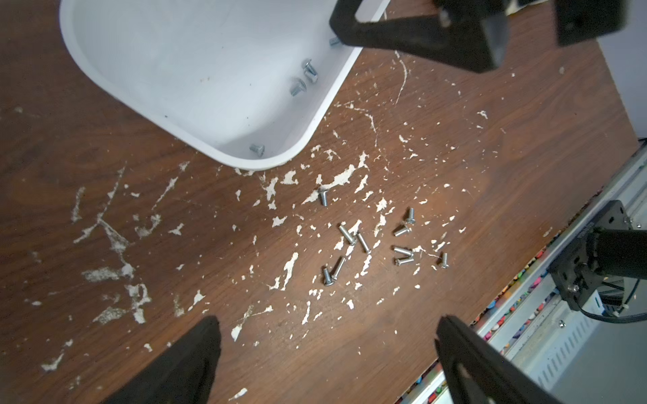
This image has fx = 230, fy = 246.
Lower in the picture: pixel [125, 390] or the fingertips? In the picture, pixel [125, 390] appears lower than the fingertips.
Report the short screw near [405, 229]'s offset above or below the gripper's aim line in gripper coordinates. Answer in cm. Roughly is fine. The up/down move of the end effector in its own frame that lines it up with the short screw near [405, 229] is 5 centimeters down.
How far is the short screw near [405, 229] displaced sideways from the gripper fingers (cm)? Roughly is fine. Just about 9 centimeters to the right.
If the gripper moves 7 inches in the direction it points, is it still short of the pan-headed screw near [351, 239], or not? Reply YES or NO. NO
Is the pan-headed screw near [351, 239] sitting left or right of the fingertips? Easy: right.
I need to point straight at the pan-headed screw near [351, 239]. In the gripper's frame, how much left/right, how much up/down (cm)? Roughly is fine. Move 3 centimeters to the right and 5 centimeters down.
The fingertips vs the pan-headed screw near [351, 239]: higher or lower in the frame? In the frame, the fingertips appear lower than the pan-headed screw near [351, 239].
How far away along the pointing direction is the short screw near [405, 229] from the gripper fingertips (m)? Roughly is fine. 0.15 meters along the approach axis.
